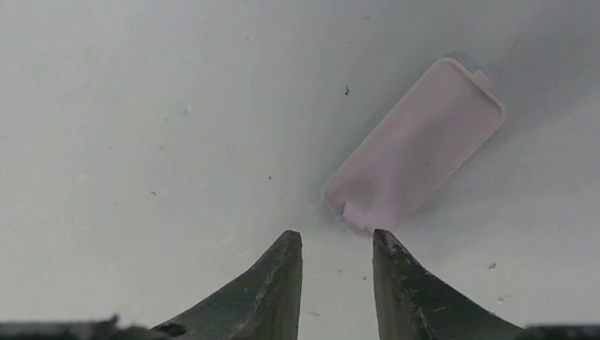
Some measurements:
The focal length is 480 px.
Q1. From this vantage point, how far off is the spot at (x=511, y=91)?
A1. Looks like 5.5 in.

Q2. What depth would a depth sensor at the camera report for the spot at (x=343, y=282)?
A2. Roughly 6.6 in.

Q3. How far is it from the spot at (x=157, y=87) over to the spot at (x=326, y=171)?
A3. Looks like 2.3 in.

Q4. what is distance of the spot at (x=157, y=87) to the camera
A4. Maybe 6.0 in.

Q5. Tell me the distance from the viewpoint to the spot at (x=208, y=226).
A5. Depth: 6.5 in.

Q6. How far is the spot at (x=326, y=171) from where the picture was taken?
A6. About 6.1 in from the camera.

